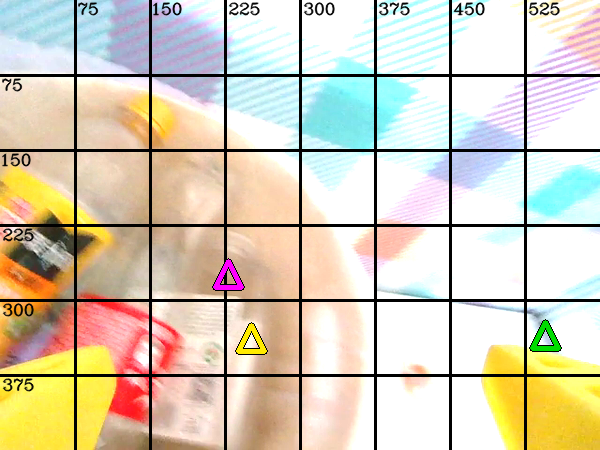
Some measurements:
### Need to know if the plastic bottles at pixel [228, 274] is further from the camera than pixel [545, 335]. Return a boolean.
False

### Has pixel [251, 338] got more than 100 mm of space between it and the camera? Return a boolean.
True

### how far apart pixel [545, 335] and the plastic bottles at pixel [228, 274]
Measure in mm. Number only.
884

